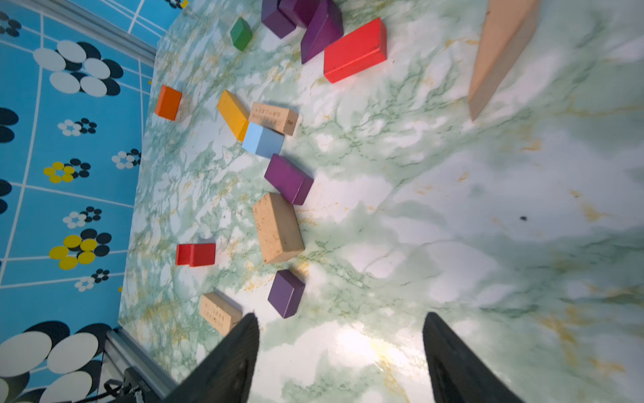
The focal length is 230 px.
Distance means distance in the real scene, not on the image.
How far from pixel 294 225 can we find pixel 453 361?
0.573ft

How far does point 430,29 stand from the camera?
178 mm

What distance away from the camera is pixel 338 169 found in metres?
0.21

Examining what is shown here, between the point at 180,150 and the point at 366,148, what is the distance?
395 mm

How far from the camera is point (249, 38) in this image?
0.33m

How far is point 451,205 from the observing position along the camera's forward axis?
6.03 inches

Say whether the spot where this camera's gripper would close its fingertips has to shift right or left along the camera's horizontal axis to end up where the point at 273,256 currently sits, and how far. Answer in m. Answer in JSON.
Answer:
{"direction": "left", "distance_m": 0.056}

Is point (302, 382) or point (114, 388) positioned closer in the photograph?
point (302, 382)

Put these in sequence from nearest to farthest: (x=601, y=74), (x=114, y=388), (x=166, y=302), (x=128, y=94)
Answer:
(x=601, y=74), (x=166, y=302), (x=114, y=388), (x=128, y=94)

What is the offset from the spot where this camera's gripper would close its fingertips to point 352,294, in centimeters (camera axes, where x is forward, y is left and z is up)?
(9.0, -1.4, -2.4)

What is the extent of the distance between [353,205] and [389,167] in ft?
0.14

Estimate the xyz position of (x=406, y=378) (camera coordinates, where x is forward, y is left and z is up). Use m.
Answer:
(0.154, -0.049, -0.116)

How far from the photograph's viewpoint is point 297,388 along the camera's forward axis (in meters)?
0.20

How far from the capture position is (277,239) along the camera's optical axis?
0.20 m

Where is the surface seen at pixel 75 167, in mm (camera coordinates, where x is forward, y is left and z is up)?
(531, 613, 65)

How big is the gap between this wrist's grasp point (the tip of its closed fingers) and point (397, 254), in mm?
88

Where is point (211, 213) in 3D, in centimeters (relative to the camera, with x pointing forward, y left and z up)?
(33.0, 18.1, -2.2)

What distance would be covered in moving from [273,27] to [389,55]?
164 mm

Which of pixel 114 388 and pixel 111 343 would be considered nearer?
pixel 114 388

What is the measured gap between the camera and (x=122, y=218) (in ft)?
1.92

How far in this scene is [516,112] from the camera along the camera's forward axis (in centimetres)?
13.9

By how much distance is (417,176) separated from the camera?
0.553ft

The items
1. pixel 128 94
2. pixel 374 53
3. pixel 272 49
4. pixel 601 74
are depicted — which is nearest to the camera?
pixel 601 74

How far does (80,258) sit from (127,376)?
0.29 meters

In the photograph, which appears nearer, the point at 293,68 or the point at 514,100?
the point at 514,100

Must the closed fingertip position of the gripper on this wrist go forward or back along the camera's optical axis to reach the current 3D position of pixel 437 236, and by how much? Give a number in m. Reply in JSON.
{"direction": "forward", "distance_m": 0.060}

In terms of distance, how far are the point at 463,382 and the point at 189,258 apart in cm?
33.9
